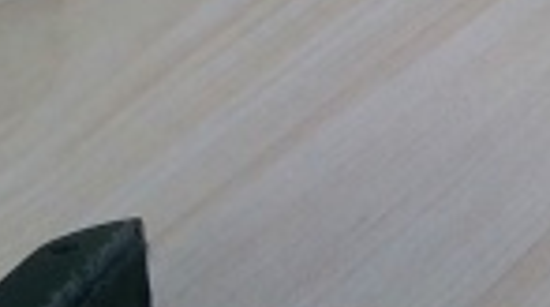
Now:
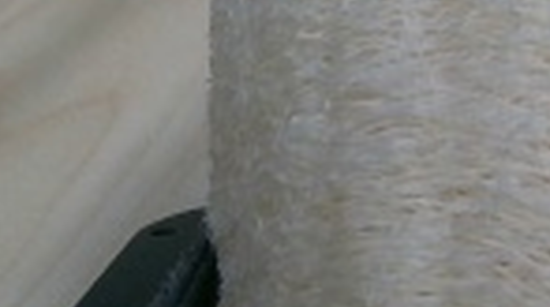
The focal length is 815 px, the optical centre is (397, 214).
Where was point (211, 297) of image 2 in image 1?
on the gripper
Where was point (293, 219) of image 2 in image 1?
out of view
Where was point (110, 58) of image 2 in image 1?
out of view
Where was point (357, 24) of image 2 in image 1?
out of view
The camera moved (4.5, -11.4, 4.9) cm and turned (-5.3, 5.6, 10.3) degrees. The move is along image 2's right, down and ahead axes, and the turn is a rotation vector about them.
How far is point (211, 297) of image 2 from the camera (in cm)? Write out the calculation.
Same point in image 1: it moves with the camera, so can't triangulate
Estimated depth: about 7.5 cm
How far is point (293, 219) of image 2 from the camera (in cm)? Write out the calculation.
Same point in image 1: out of view, so can't triangulate
Estimated depth: about 6.0 cm
